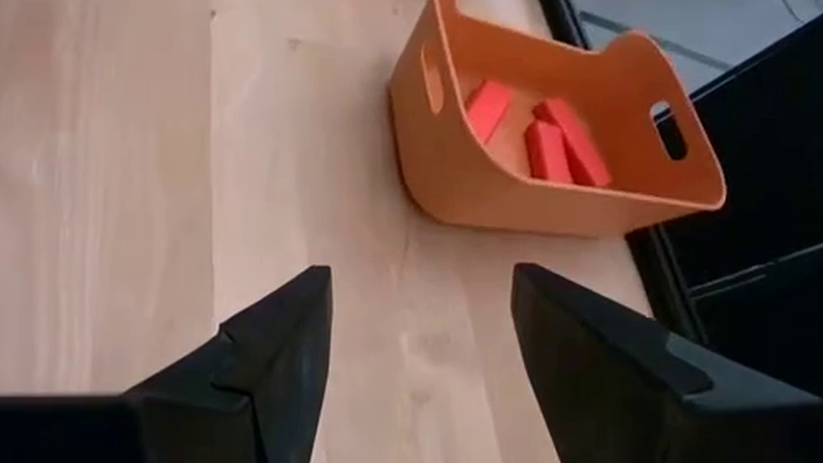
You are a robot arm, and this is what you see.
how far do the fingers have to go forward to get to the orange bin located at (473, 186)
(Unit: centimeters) 15.6
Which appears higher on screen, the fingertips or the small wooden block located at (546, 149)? The small wooden block located at (546, 149)
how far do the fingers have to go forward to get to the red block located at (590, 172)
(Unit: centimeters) 27.3
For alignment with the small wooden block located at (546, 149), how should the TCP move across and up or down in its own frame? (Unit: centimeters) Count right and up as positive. 11.1, -4.6
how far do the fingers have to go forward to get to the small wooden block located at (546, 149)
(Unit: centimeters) 26.5
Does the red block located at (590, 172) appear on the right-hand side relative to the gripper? Yes
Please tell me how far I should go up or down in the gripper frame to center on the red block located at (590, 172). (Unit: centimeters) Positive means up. -6.6
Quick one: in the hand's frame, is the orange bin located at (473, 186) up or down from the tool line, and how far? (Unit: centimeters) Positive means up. -3.5
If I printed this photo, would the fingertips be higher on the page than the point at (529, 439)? Yes
